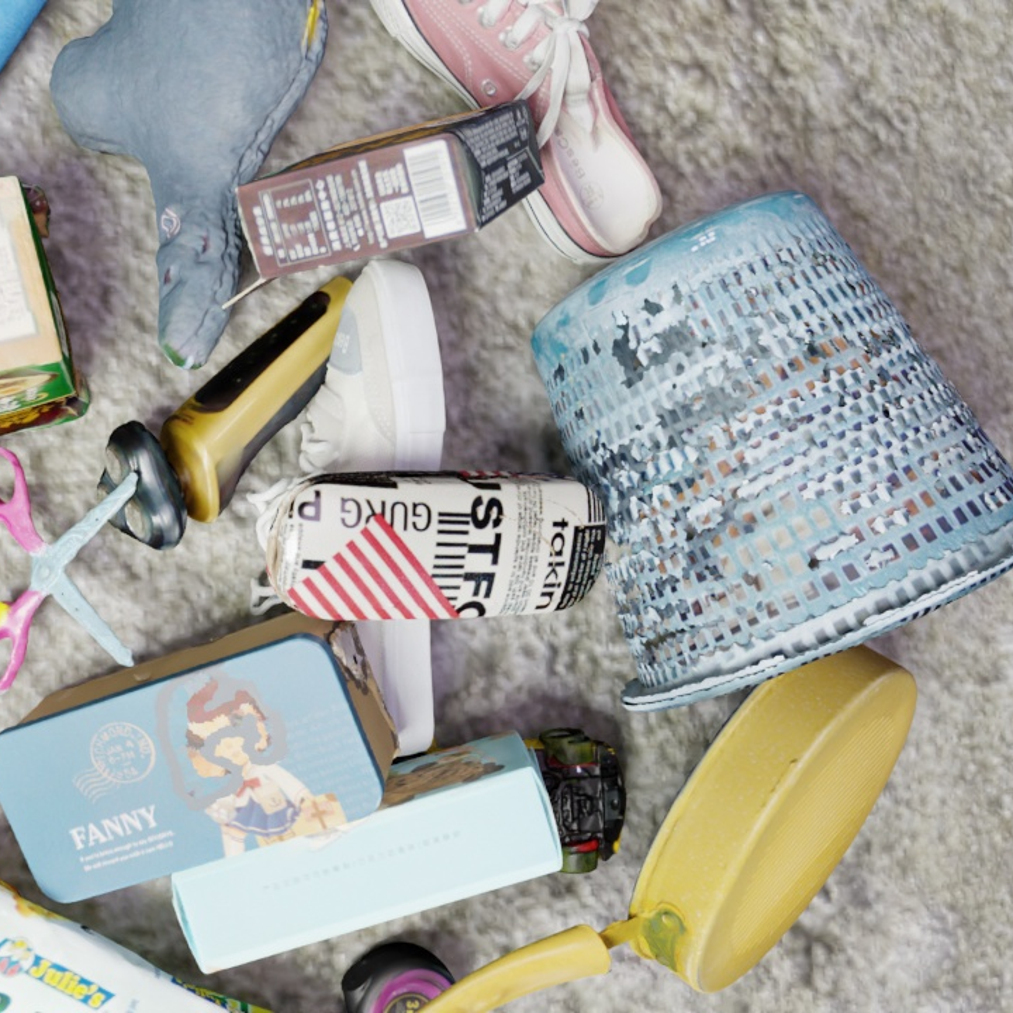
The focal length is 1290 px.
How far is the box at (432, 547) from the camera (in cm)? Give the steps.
Opposite edges: (259, 540), (605, 540)
True span ≈ 15.0 cm
Apparent span = 605 − 259 = 346 px
Distance = focal length × true span ÷ apparent span = 1290 × 15.0 ÷ 346 = 55.9 cm
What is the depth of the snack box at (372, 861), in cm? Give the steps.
Opposite edges: (173, 907), (548, 797)
True span ≈ 18.3 cm
Apparent span = √((548 − 173)² + (907 − 797)²) = 391 px
Distance = focal length × true span ÷ apparent span = 1290 × 18.3 ÷ 391 = 60.4 cm
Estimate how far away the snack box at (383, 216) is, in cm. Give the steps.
Opposite edges: (244, 238), (538, 147)
True span ≈ 13.8 cm
Apparent span = √((538 − 244)² + (238 − 147)²) = 308 px
Distance = focal length × true span ÷ apparent span = 1290 × 13.8 ÷ 308 = 57.8 cm
